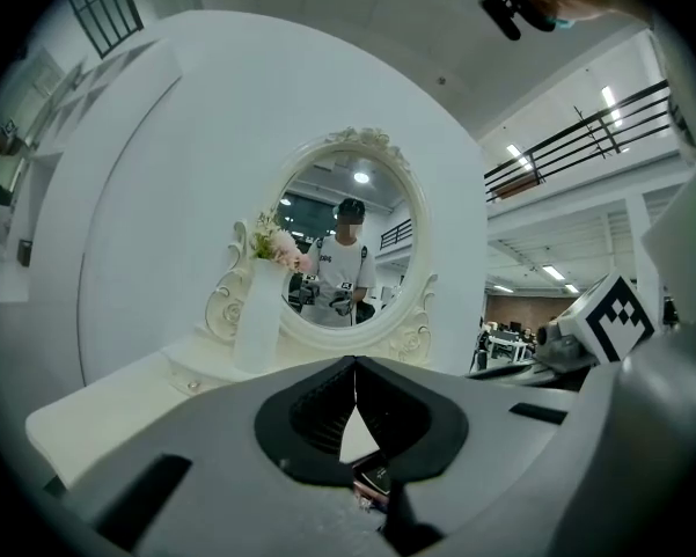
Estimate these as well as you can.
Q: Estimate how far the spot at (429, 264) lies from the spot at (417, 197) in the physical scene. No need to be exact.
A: Approximately 23 cm.
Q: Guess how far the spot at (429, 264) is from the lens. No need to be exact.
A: Approximately 53 cm.
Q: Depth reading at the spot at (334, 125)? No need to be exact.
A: Approximately 46 cm.
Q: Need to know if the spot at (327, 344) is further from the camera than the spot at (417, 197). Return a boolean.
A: False
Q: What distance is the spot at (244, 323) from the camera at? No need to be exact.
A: Approximately 33 cm.
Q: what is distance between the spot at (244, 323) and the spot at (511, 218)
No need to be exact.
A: Approximately 352 cm.
